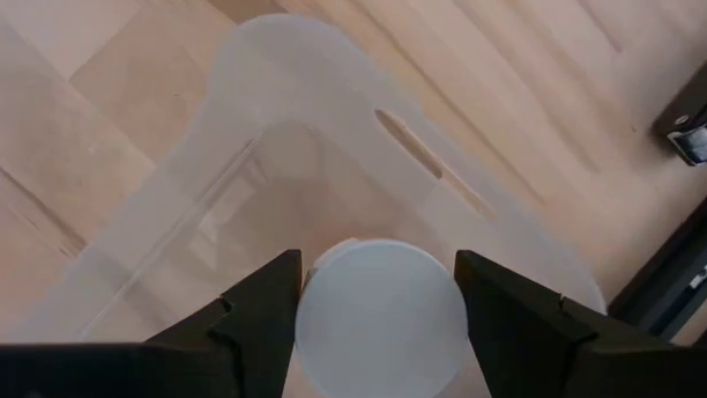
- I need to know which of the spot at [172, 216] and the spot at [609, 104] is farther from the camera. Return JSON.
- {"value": "spot at [609, 104]"}
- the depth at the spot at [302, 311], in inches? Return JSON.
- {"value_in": 3.7}
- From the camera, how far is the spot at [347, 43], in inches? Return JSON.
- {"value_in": 7.2}
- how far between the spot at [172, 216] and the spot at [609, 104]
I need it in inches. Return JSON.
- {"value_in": 9.1}
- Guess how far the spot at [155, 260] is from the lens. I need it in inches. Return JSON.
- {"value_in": 6.8}
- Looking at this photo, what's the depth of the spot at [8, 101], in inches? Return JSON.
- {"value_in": 6.4}
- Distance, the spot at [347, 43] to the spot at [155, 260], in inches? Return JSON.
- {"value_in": 5.4}
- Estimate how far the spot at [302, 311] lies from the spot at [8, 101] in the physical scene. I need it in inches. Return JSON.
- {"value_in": 6.8}
